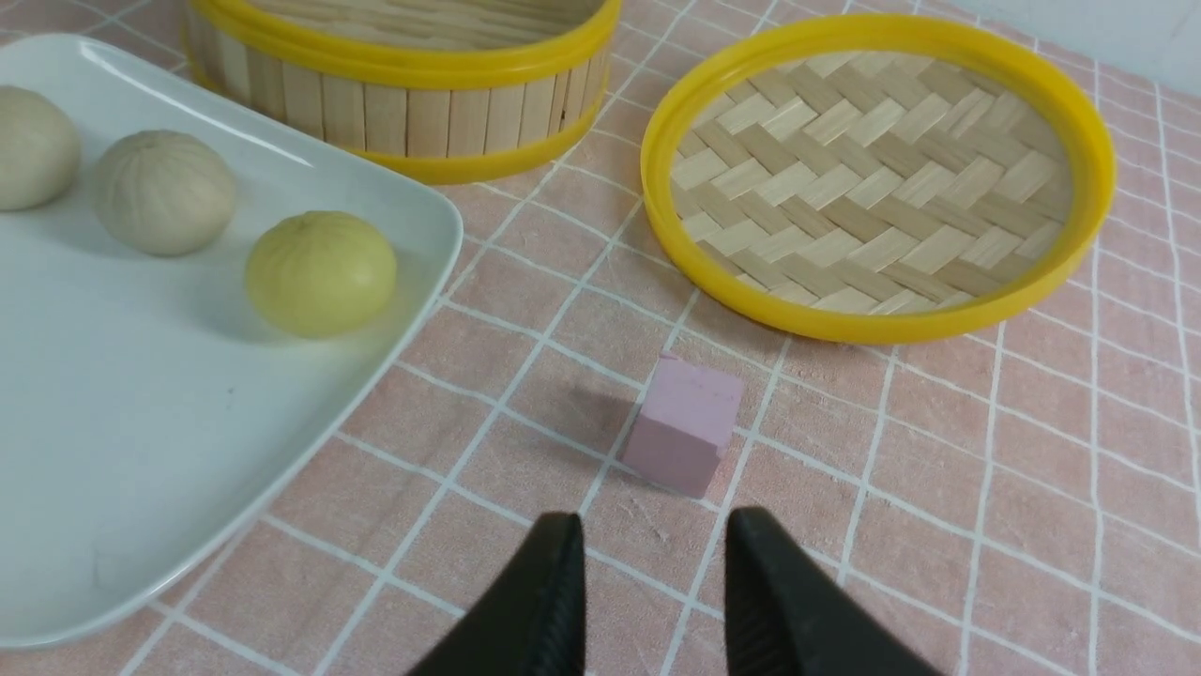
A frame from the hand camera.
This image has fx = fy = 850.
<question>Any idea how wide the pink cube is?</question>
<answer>3.4 centimetres.</answer>
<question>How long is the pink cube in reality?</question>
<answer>4.7 centimetres.</answer>
